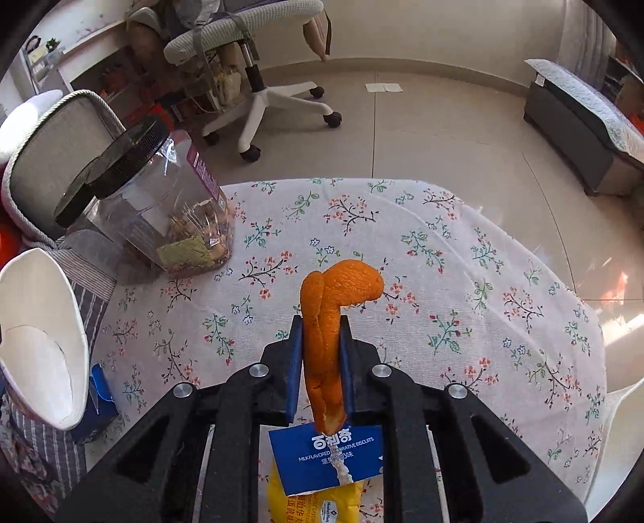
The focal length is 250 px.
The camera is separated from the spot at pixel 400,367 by 179mm.
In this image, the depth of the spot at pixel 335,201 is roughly 272mm.
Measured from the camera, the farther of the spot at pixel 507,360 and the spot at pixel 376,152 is the spot at pixel 376,152.
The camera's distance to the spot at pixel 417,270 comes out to 218mm.
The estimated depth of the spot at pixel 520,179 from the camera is 584mm.
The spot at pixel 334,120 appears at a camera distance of 782mm.
